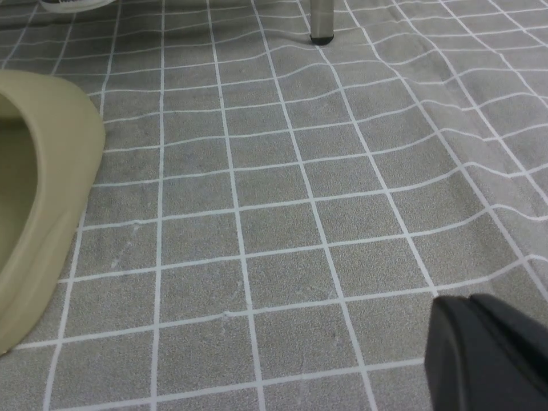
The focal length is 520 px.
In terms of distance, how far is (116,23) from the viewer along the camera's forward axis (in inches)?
21.61

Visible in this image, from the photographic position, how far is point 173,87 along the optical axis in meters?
0.44

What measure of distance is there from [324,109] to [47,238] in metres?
0.23

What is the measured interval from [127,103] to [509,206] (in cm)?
29.5

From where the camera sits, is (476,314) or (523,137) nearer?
(476,314)

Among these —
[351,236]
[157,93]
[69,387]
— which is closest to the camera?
[69,387]

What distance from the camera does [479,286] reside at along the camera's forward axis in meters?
0.27

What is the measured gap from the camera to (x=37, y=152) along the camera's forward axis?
288mm

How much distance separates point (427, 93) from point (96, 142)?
25.2cm

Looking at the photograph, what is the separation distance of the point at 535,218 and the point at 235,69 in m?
0.27

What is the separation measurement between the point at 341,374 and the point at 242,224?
0.371 feet

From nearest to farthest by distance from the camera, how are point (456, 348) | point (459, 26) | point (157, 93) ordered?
point (456, 348) < point (157, 93) < point (459, 26)

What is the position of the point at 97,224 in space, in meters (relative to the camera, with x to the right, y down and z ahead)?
(-0.111, 0.012, 0.320)

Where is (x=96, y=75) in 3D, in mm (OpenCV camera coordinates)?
(-161, -118, 464)

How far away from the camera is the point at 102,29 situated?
0.54 meters

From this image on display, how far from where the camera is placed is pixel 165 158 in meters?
0.37

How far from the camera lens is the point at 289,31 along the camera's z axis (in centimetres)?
50.9

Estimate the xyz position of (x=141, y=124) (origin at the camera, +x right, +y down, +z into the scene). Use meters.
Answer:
(-0.104, -0.063, 0.402)

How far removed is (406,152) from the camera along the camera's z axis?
1.191 feet

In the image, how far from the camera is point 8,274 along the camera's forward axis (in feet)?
0.81

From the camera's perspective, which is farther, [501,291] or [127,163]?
[127,163]

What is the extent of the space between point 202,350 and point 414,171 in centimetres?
18.5
